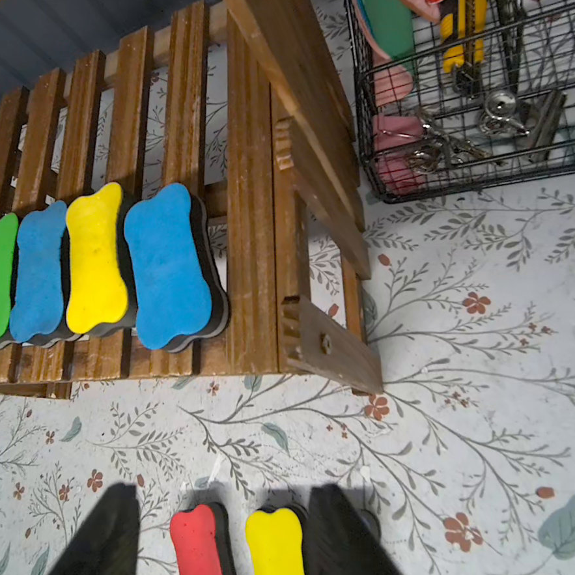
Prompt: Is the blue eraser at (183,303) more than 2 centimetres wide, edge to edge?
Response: yes

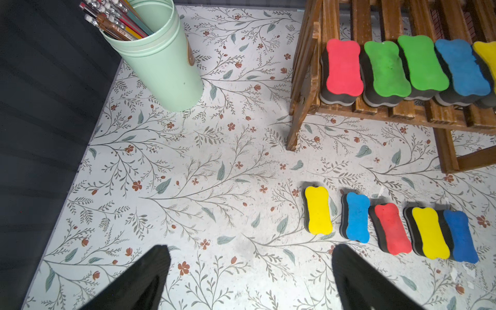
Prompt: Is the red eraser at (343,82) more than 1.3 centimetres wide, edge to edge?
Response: yes

